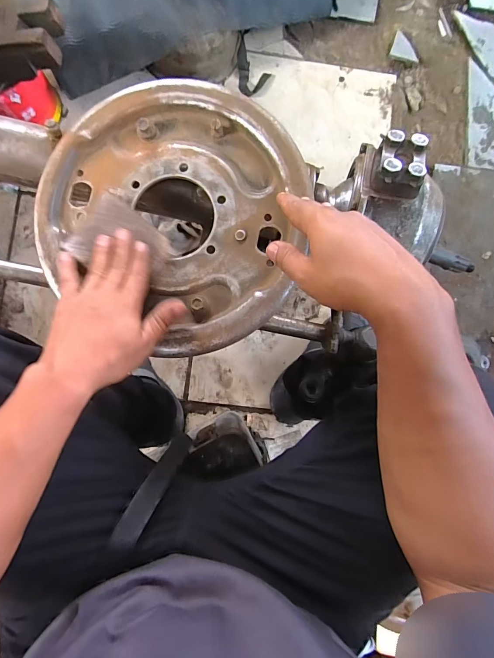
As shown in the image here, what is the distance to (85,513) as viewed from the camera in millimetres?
321

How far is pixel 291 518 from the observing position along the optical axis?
0.334 m

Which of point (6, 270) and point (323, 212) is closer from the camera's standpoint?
point (323, 212)

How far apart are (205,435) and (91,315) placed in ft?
0.961

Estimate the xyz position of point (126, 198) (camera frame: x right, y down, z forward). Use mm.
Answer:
(-135, -146, 383)

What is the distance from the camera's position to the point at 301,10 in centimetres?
66.6

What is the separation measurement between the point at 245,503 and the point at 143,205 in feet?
1.201

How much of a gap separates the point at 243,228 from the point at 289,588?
0.360 m

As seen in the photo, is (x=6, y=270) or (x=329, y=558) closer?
(x=329, y=558)

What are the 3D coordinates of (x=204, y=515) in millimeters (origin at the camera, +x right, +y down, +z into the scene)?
(-43, 188, 350)

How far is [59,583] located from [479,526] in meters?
0.357

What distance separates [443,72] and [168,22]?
610mm

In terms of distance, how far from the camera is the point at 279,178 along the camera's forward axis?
372mm

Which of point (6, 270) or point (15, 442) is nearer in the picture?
point (15, 442)

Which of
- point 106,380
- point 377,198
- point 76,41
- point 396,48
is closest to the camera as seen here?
point 106,380

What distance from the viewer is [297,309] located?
0.750m

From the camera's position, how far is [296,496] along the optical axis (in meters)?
0.336

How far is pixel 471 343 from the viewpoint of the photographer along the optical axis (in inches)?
28.44

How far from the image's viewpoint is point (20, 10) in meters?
0.519

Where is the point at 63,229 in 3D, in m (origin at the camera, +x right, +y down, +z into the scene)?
(-0.205, -0.111, 0.384)

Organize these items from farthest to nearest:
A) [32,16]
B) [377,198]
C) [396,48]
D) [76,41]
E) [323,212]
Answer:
[396,48] → [76,41] → [32,16] → [377,198] → [323,212]

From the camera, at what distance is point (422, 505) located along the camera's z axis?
0.763 ft

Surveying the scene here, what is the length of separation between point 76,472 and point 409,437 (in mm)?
288
